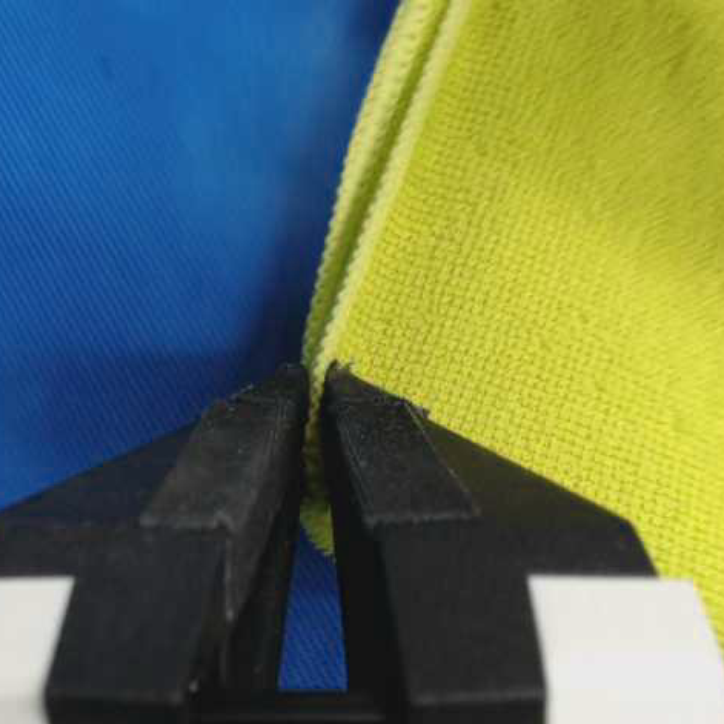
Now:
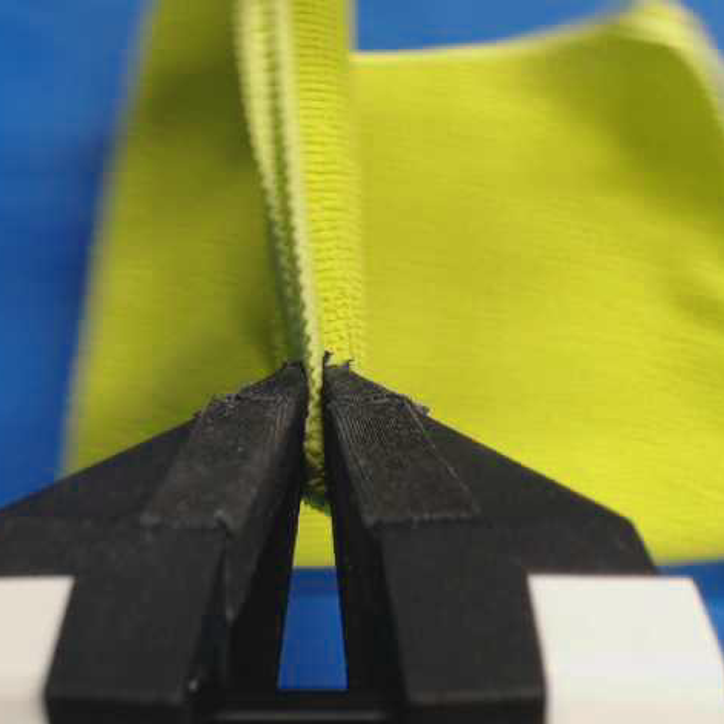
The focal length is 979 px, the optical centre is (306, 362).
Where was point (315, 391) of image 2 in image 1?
moved
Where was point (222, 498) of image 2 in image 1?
on the gripper
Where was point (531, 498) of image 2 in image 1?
on the gripper
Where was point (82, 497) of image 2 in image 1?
on the gripper
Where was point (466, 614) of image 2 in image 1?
on the gripper
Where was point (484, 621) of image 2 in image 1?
on the gripper
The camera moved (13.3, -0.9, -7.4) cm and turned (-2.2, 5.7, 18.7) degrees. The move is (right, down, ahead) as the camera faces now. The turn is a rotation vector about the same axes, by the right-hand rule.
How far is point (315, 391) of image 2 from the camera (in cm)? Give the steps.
In image 1: it moved, so can't triangulate
Depth by eye ≈ 13.4 cm
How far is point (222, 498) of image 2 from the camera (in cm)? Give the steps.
In image 1: it moves with the camera, so can't triangulate
Depth by eye ≈ 9.0 cm
